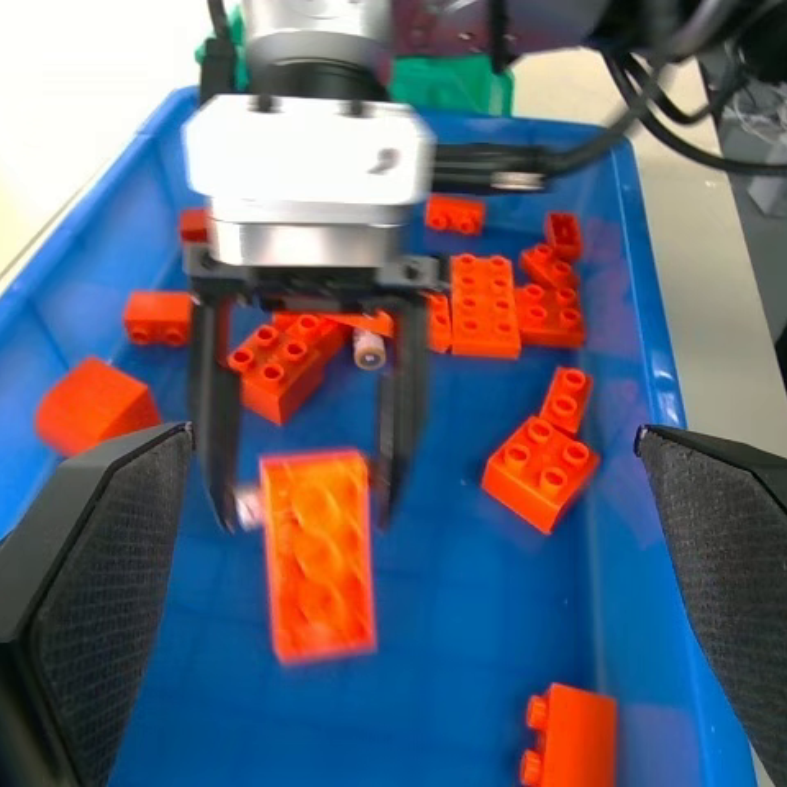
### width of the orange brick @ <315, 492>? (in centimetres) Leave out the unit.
3.0

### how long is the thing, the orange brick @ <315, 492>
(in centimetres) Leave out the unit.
6.0

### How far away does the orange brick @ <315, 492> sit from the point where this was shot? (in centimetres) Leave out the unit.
19.3

